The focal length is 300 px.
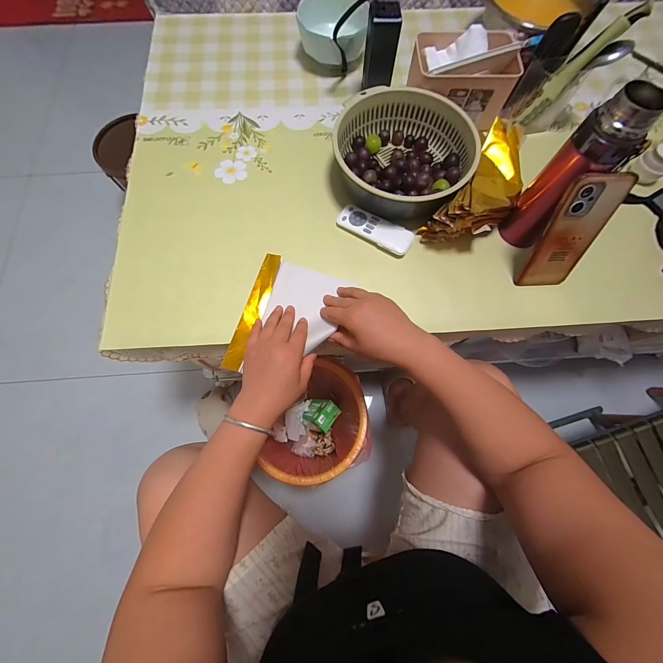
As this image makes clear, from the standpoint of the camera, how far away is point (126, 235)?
49.2 cm

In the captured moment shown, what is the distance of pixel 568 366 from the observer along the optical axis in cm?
94.3

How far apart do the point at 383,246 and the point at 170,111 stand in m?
0.503

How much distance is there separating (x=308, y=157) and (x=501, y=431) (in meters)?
0.534

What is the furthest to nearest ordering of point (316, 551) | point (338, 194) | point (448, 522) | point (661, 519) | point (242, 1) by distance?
1. point (242, 1)
2. point (661, 519)
3. point (338, 194)
4. point (316, 551)
5. point (448, 522)

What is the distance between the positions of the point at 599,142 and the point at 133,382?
1.357m

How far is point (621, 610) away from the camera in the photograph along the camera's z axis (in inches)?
7.60

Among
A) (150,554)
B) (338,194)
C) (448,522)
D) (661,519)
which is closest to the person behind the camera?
(150,554)

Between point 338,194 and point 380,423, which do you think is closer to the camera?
point 338,194

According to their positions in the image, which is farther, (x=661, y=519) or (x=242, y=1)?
(x=242, y=1)

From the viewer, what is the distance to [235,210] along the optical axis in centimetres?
53.7

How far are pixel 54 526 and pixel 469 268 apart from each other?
1.347 m

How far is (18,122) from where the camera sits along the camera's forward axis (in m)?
1.482

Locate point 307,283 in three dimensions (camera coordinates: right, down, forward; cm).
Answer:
(-3.9, -7.5, 47.5)

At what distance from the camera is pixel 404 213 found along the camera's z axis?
50.0 cm

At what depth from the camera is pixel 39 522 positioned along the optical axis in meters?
0.903

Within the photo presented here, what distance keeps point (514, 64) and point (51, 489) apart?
1.559m

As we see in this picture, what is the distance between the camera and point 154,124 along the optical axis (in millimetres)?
573

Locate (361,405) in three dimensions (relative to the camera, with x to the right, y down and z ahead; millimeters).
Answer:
(65, 159, 644)

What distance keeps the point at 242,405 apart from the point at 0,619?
1.122 metres

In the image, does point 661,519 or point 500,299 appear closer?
point 500,299

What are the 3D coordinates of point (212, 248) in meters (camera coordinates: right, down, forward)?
(-0.209, -0.146, 0.528)

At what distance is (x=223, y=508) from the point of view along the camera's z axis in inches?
12.96
